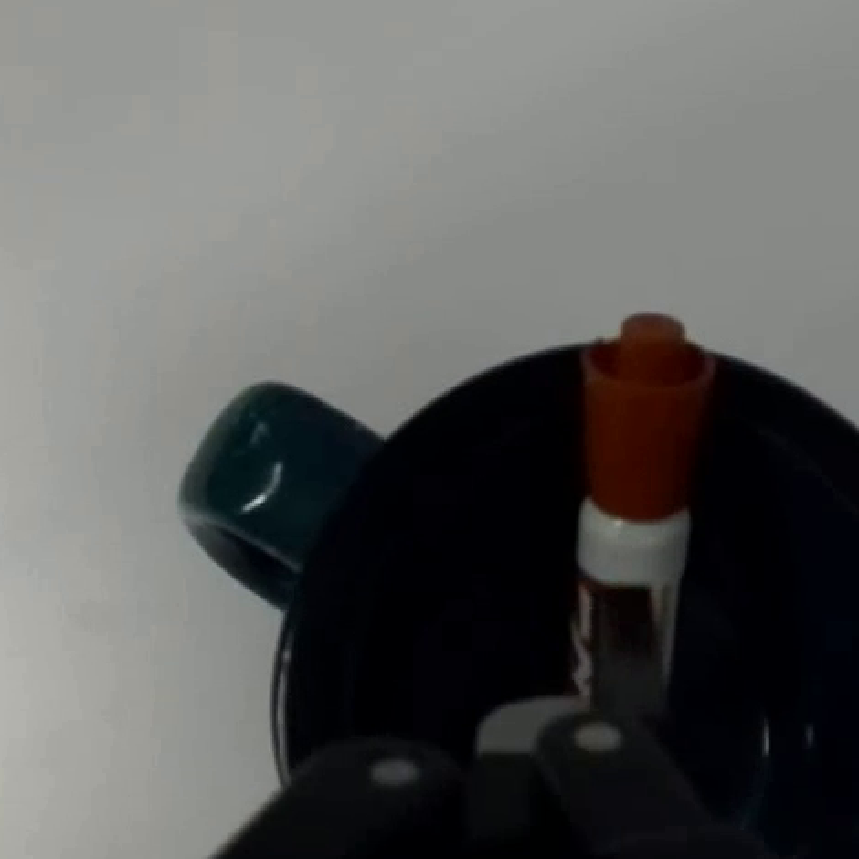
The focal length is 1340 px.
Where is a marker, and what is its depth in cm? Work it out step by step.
Position in the image: (644, 370)
Opposite edges: (581, 512), (690, 517)
Span in the image = sqrt((690 - 581)^2 + (517 - 512)^2) = 109 px
Real span: about 1.6 cm
Depth = focal length * real span / span in the image = 1340 * 1.6 / 109 = 19.7 cm
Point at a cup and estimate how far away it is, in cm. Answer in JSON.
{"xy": [401, 540], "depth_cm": 19.7}
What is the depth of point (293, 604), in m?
0.19
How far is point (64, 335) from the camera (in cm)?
28.7
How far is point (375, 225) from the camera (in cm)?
30.1
